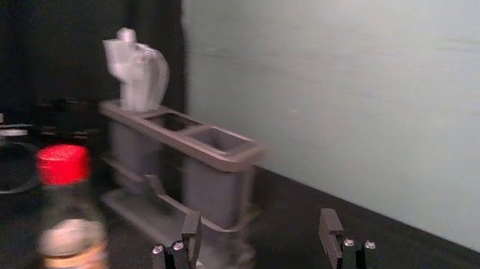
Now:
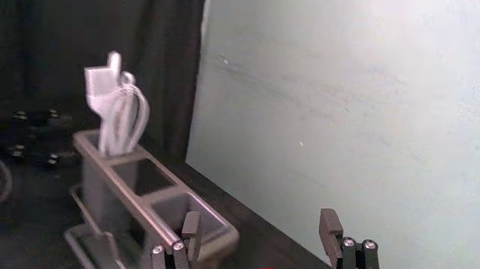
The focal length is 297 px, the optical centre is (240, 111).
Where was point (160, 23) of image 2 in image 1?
[144, 21]
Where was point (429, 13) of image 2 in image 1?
out of view
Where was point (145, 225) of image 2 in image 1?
[188, 150]
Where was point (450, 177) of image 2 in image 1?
[427, 113]
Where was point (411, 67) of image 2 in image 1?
[380, 22]
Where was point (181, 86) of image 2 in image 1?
[172, 78]
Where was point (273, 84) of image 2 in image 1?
[259, 61]
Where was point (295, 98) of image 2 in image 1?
[281, 70]
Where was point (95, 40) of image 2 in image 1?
[85, 43]
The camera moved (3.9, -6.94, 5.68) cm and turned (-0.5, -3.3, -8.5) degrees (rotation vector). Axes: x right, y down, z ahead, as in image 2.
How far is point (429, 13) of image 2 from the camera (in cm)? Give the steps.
In image 1: out of view, so can't triangulate
Depth by eye ≈ 59.1 cm
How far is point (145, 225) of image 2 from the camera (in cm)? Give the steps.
In image 1: (188, 150)
Lens distortion: small
With the camera's turn undone = (188, 150) rotated by (0.5, 3.3, 8.5) degrees = (201, 140)
Shift in y = 140 − 225 = -85 px
Pixels from centre = 140 − 111 = 29 px
Depth = (focal length × move down − pixels from centre × move ahead) / shift = (297 × (-6.94) − 29 × 5.68) / (-85) = (-2061.18 − 164.72) / (-85) = -2225.9 / (-85) = 26.2 cm
